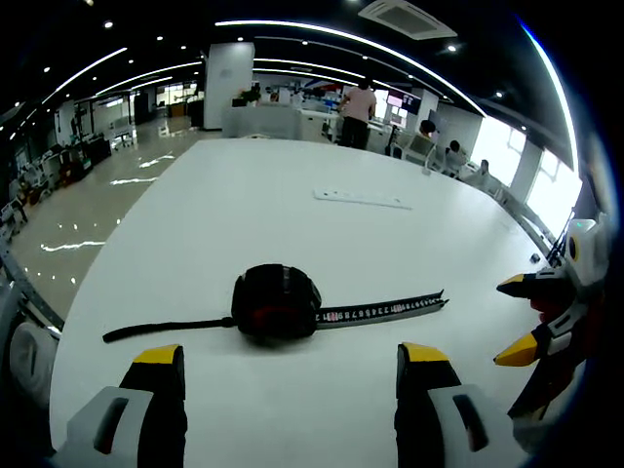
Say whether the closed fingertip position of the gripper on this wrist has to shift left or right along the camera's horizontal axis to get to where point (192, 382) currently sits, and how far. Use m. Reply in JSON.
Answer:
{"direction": "left", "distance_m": 0.119}

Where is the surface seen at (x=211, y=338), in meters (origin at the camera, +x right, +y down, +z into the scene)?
(-0.104, 0.107, 0.211)

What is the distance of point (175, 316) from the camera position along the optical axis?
0.722 feet

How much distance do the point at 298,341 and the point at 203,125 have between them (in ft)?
19.716

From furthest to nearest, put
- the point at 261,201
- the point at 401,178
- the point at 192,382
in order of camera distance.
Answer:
the point at 401,178 → the point at 261,201 → the point at 192,382

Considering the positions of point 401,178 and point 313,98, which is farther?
point 313,98

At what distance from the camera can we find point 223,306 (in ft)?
0.808

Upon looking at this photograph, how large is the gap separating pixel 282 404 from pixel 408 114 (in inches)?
187.20

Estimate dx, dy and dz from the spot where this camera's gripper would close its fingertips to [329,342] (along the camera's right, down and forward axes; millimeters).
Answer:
(32, 56, 114)

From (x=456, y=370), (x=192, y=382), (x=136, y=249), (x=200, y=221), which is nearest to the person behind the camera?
(x=192, y=382)

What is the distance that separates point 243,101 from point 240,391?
4221mm

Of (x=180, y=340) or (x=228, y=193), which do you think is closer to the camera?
(x=180, y=340)

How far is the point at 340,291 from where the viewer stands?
0.954 ft

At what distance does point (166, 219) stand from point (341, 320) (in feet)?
1.228

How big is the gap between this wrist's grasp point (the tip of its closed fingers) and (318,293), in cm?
11.2

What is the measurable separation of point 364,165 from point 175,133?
529.4 cm

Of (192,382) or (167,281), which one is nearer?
(192,382)

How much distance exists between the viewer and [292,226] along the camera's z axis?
391 mm

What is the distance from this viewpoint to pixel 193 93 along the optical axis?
398.9cm

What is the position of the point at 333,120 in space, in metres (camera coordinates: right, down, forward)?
(0.561, -2.086, 2.882)

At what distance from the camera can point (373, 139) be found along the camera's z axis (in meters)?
3.007

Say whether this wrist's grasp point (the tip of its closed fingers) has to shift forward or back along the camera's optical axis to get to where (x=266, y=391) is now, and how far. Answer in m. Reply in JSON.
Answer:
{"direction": "forward", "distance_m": 0.061}

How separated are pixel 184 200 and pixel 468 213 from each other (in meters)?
1.032

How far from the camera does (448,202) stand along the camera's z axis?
0.692m

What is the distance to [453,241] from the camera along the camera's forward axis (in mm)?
457

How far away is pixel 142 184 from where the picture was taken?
203.6 cm

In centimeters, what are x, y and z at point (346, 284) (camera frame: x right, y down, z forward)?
(7.0, 5.4, 30.2)
